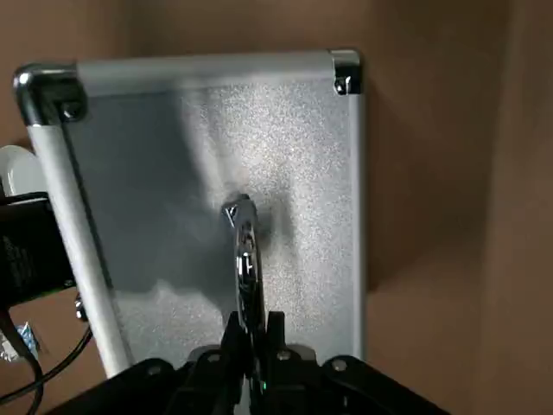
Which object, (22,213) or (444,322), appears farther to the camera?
(444,322)

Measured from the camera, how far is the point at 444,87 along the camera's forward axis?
284 millimetres

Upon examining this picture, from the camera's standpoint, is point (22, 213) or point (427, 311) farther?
point (427, 311)

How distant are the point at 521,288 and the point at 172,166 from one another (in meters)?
0.332

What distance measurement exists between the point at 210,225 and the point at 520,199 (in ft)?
0.890

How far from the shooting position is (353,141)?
194 mm

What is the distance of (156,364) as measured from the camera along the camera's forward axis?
0.342 ft

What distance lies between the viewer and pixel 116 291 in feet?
0.580

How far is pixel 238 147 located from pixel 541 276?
30.4cm

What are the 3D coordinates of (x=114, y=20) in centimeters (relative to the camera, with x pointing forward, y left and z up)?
(38.7, 19.0, 22.0)

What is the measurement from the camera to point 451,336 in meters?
0.356

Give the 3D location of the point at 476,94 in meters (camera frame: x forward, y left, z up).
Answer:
(0.277, -0.166, 0.096)

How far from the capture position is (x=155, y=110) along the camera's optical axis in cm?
16.4

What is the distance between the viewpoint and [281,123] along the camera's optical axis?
0.607ft

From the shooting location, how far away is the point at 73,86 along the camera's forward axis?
5.76 inches

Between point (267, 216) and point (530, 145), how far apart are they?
236 millimetres

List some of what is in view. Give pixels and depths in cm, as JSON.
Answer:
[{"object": "lid", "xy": [217, 172], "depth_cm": 18.3}]

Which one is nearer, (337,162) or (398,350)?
(337,162)
